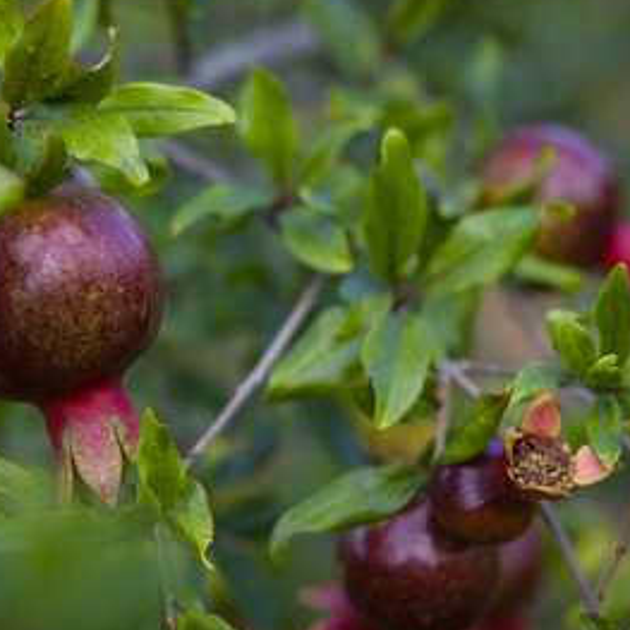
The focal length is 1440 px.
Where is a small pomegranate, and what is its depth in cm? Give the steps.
Pixel: (58, 324)
Opposite edges: (37, 197), (106, 501)
Span in the image = √((106 - 37)² + (501 - 197)²) = 312 px
Physical span ≈ 6.7 cm
Depth = focal length × physical span / span in the image = 1440 × 6.7 / 312 = 30.9 cm
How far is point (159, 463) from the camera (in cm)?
31.9
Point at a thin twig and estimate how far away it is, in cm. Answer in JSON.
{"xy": [173, 624], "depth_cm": 31.8}
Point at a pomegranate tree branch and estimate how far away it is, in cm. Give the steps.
Pixel: (259, 370)
Opposite edges: (188, 468), (324, 276)
Span in the image = √((324 - 188)² + (468 - 276)²) = 235 px
Physical span ≈ 6.2 cm
Depth = focal length × physical span / span in the image = 1440 × 6.2 / 235 = 38.0 cm
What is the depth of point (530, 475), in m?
0.325
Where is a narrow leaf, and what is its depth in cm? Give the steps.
Pixel: (348, 504)
Opposite edges: (269, 540), (425, 473)
Span in the image = √((425 - 269)² + (540 - 473)²) = 170 px
Physical span ≈ 4.1 cm
Depth = focal length × physical span / span in the image = 1440 × 4.1 / 170 = 34.7 cm
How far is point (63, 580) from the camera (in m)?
0.239
